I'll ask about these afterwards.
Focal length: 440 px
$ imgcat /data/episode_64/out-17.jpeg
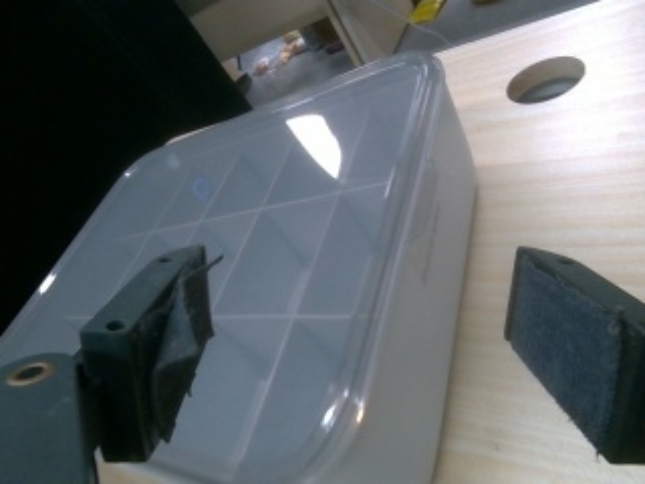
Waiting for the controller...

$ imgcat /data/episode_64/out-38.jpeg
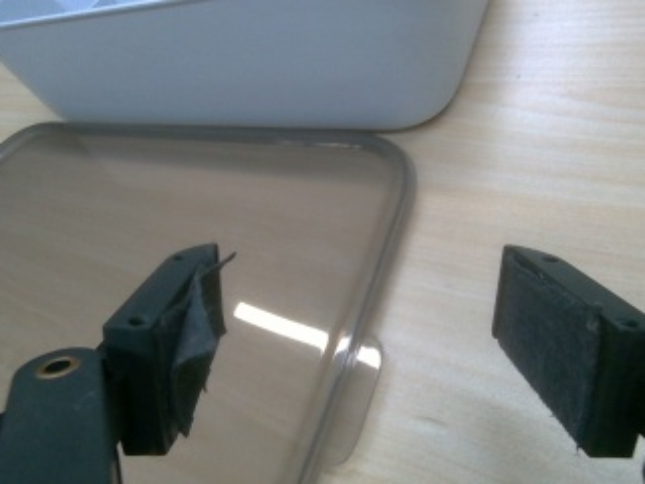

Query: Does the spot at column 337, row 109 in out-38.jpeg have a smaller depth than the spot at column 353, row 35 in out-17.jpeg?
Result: Yes
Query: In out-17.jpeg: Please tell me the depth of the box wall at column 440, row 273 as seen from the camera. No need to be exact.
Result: 0.21 metres
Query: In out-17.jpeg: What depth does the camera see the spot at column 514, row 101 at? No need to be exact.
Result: 0.33 metres
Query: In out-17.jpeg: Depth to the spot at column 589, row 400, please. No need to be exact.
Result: 0.07 metres
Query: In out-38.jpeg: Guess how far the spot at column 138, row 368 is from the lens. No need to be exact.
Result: 0.07 metres
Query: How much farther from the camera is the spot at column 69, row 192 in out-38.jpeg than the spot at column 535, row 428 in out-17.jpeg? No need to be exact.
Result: 0.08 metres
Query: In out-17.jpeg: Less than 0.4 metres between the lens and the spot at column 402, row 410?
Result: Yes
